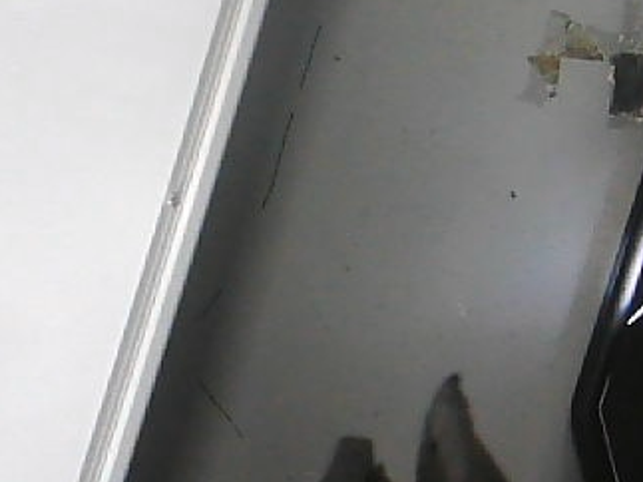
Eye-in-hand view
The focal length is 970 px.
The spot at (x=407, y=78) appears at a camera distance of 100.1 cm.
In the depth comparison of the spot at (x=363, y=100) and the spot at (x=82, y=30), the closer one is the spot at (x=82, y=30).
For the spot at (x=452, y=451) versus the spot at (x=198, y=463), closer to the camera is the spot at (x=452, y=451).
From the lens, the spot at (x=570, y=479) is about 93.7 cm away.
